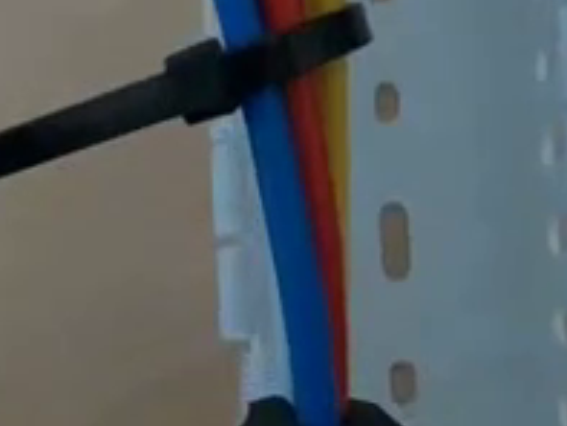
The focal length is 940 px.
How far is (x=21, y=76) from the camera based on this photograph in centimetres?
16.8

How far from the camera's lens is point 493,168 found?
0.16 metres

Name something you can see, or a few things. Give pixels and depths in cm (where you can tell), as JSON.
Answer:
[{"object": "ziptie", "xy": [38, 136]}, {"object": "cables", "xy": [280, 191]}, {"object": "white slotted duct", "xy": [482, 191], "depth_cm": 16.1}]

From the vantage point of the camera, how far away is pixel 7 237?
166 mm

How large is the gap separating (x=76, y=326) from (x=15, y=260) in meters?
0.02

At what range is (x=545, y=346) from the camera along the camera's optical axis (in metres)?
0.16

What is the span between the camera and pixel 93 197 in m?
0.17

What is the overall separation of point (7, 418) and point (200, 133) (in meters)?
0.06

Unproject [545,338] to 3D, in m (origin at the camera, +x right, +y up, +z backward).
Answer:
(0.044, -0.021, -0.158)

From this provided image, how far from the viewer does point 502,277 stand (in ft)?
0.52

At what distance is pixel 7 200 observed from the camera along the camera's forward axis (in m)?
0.17

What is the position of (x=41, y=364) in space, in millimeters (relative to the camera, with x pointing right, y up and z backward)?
(-43, -27, -162)

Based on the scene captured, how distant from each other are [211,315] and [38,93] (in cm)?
5.0

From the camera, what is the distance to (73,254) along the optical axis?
16.5cm
